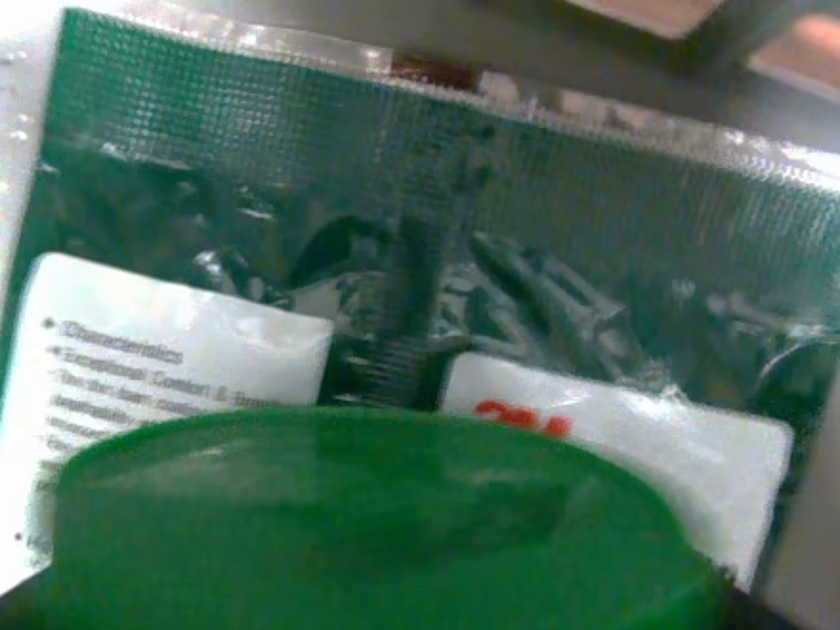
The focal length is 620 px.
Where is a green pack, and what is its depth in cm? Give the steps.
Pixel: (554, 266)
Opposite edges: (7, 298), (808, 449)
Size in pixels = √((808 − 7)² + (449 − 298)²) = 815 px
Physical size ≈ 13.8 cm
Depth = focal length × physical size / size in pixels = 620 × 13.8 / 815 = 10.5 cm
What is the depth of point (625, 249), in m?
0.103
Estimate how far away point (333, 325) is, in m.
0.104
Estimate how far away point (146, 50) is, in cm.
10.1
